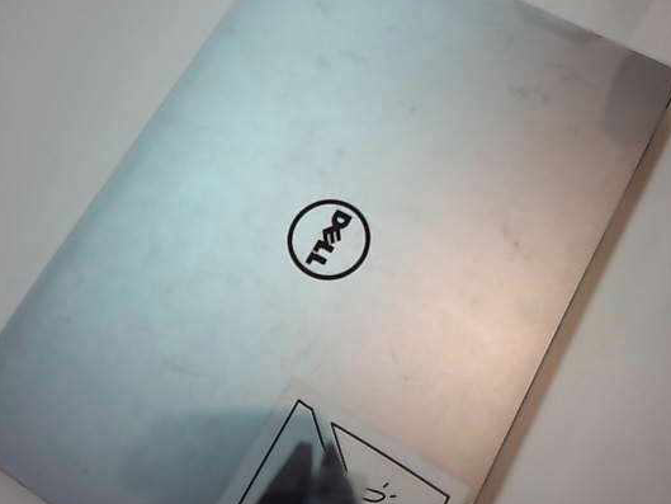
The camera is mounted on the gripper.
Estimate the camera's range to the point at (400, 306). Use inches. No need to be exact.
Approximately 11 in.
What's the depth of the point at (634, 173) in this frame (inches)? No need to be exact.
Approximately 11 in.
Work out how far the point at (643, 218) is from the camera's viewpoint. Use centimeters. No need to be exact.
Approximately 28 cm.
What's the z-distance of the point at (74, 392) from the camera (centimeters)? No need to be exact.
Approximately 27 cm.
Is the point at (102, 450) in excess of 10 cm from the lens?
Yes.
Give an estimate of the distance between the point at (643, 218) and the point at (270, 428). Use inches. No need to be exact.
Approximately 8 in.
